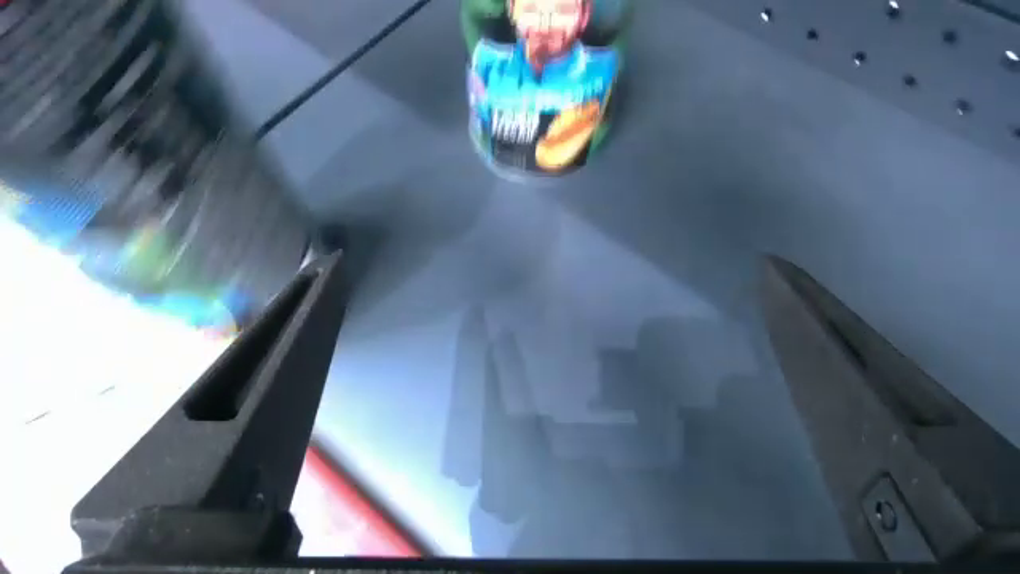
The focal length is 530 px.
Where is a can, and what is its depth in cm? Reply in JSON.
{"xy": [544, 42], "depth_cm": 17.6}
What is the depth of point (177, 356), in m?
0.22
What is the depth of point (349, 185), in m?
0.24
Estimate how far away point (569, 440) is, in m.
0.19
